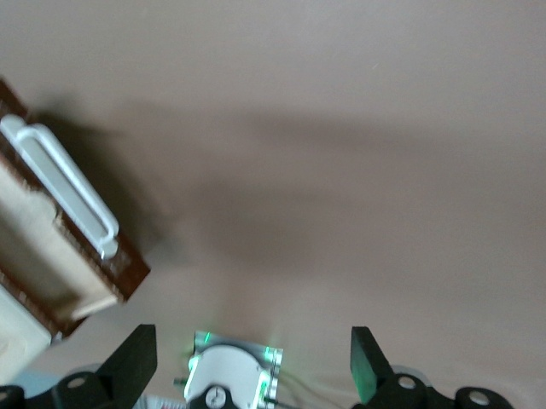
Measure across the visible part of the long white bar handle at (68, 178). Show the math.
Actual size ~ 4.4 cm
Edge pixels: (50, 193), (79, 170)
Apparent size = sqrt((79 - 50)**2 + (193 - 170)**2) = 37 px
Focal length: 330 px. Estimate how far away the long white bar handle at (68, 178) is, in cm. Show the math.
Depth = focal length * actual size / apparent size = 330 * 4.4 / 37 = 39.2 cm
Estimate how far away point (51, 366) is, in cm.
89.3
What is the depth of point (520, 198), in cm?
49.7
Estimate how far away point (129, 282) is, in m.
0.472
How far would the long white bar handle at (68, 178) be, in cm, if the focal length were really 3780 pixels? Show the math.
Depth = focal length * actual size / apparent size = 3780 * 4.4 / 37 = 449.5 cm
